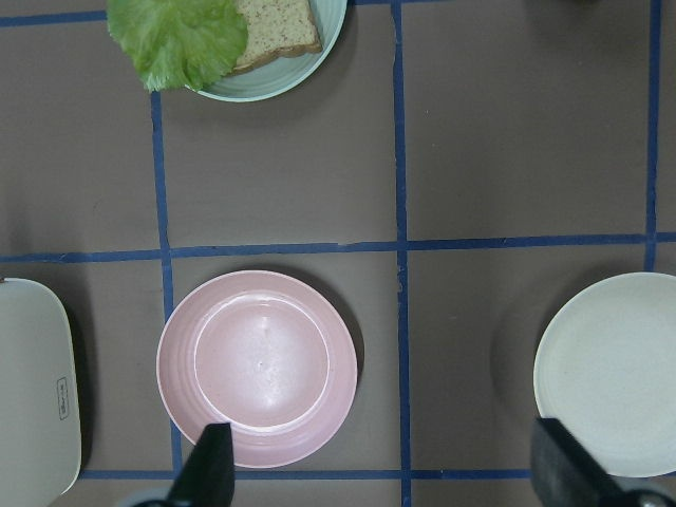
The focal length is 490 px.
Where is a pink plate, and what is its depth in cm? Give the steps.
Pixel: (257, 358)
Endpoints: (167, 323), (348, 411)
Apparent size = √((348 − 167)² + (411 − 323)²) = 201 px
Real size ≈ 20.9 cm
Distance = focal length × real size ÷ apparent size = 490 × 20.9 ÷ 201 = 51.0 cm
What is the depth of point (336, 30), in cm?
45.8
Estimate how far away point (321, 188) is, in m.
0.497
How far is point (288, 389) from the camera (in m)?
0.516
